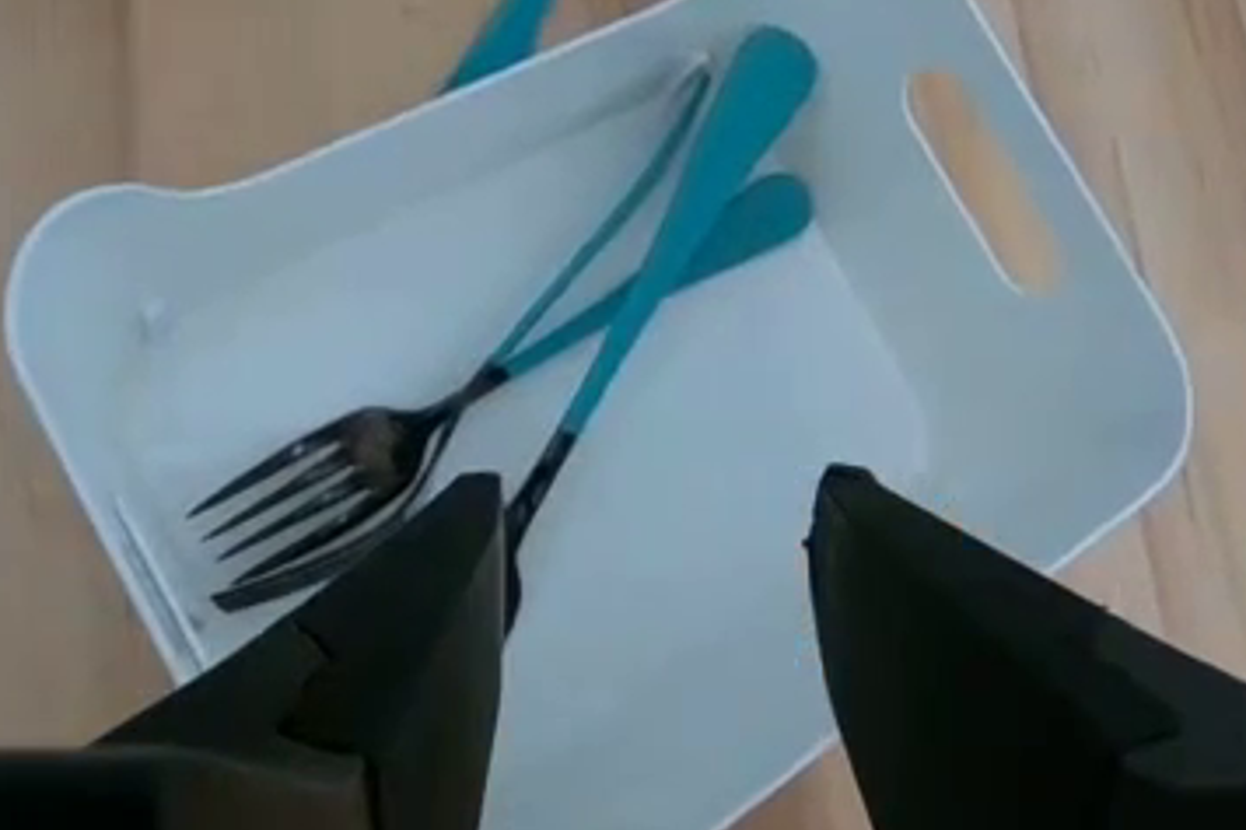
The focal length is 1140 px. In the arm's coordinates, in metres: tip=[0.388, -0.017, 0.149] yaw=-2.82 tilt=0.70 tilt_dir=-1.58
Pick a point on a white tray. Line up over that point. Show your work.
White tray: pixel (257, 306)
Spot straight below the gripper: (424, 594)
Error right in the image ≈ -0.042 m
Error up in the image ≈ 0.061 m
Image right, in the arm's axes = (cos(yaw), sin(yaw)) = (cos(-2.82), sin(-2.82)) = (-0.949, -0.316)
Image up, in the arm's axes = (-sin(yaw), cos(yaw)) = (0.316, -0.949)
Move = error right × image right + error up × image up = -0.042 × (-0.949, -0.316) + 0.061 × (0.316, -0.949) = (0.059, -0.045) m
New position = tip + move = (0.388, -0.017) + (0.059, -0.045) = (0.447, -0.062) m
Distance to move = √(0.059² + (-0.045)²) = 0.074 m
Lined up to begin with (within 0.02 m)? 0.074 ≥ 0.02, so no
